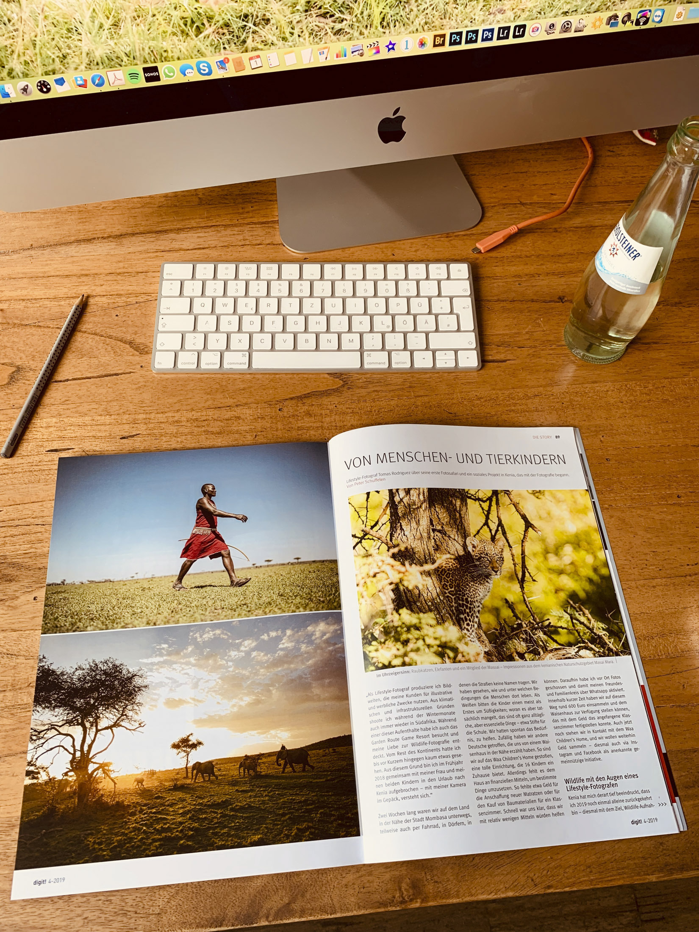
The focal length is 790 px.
Whats the length of the white wireless keyboard
A rough figure will do. Answer in a sentence.
End to end, the white wireless keyboard spans about 270 mm.
How long is the magazine page at <187, 675> at its longest point? A rough figure will do. Answer in a sentence.
At full length, the magazine page at <187, 675> measures close to 303 mm.
Could a parallel gripper set to 110 mm close around the magazine page at <187, 675>? True or false?
false
how big is the open magazine lengthwise
A rough figure will do. Answer in a sentence.
The object referred to as the open magazine is roughly 416 mm long.
Longest side of the keyboard key at <306, 361> — how long? A rough figure will do. Answer in a sentence.
The object referred to as the keyboard key at <306, 361> is roughly 91 mm long.
